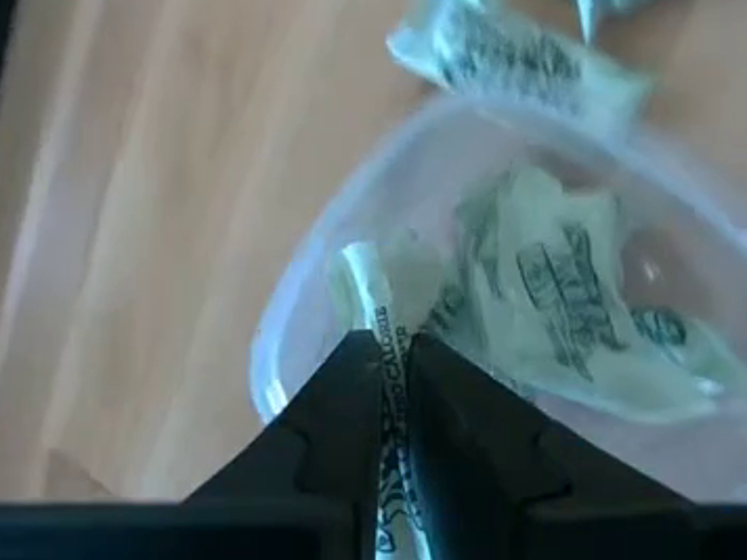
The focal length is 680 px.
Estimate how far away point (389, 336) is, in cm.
10.2
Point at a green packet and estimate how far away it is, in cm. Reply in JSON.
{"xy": [466, 45], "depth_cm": 15.4}
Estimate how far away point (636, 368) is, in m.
0.139
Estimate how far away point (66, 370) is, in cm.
23.2
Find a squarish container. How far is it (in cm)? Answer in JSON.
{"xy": [718, 265], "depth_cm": 14.9}
